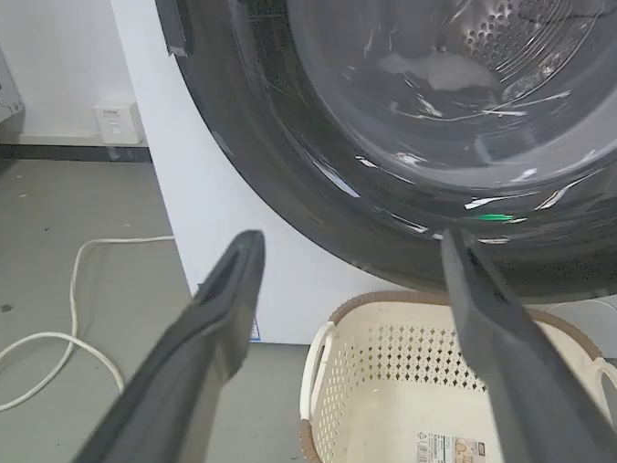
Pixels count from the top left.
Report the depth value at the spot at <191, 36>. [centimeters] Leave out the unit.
36
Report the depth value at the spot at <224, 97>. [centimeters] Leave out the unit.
39
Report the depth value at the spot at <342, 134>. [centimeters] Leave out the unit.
42
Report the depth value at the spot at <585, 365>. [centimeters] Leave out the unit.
44
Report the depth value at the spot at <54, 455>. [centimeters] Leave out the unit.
58
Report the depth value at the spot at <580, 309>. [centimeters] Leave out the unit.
52
